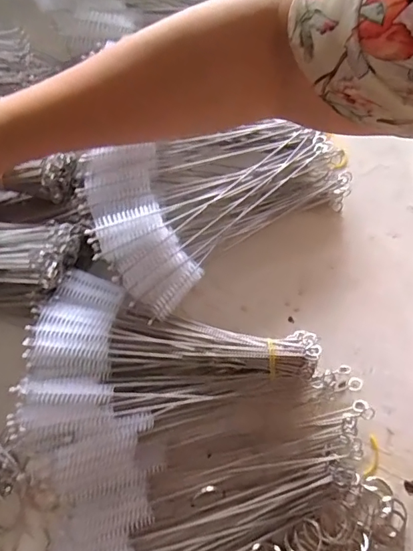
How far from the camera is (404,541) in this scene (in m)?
0.329

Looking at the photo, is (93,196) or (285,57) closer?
(285,57)

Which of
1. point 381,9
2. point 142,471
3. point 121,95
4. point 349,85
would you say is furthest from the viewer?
point 142,471

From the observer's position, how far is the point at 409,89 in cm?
22.0

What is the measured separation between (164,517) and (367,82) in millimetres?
305

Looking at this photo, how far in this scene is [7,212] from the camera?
40.0 cm

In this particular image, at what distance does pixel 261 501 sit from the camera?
33.1cm

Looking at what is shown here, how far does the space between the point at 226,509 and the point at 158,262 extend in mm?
175

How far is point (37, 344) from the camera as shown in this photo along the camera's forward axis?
0.335 meters

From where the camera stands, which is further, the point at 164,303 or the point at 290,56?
the point at 164,303

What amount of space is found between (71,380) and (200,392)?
0.088 m

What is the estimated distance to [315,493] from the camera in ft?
1.083

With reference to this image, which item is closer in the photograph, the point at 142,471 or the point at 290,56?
the point at 290,56

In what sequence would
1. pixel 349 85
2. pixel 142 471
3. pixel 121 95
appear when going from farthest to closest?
pixel 142 471 > pixel 121 95 > pixel 349 85

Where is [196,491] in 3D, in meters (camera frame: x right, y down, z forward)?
(-0.005, 0.146, 0.338)

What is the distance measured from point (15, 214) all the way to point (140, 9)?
0.754 feet

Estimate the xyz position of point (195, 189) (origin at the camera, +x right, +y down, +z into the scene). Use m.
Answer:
(-0.009, -0.072, 0.379)

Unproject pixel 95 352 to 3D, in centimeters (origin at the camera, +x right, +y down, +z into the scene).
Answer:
(-7.6, 5.1, 33.8)

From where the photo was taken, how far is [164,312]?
0.351m

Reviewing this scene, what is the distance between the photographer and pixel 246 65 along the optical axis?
25.8 cm

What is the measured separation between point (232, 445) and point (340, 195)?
8.52 inches

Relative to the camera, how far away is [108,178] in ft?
1.180

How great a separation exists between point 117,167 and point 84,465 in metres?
0.210
